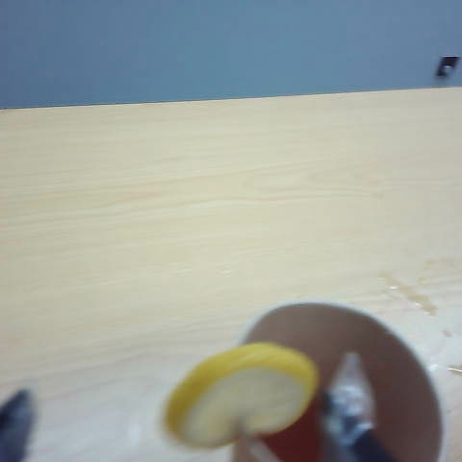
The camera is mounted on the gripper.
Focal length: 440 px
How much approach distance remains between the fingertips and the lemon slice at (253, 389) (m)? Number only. 0.03
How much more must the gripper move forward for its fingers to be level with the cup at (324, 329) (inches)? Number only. 3
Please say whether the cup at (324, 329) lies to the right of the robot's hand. yep
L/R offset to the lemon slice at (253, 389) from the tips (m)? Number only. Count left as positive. -0.02
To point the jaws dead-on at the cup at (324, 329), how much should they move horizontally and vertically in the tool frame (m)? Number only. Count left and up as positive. (-0.05, -0.04)
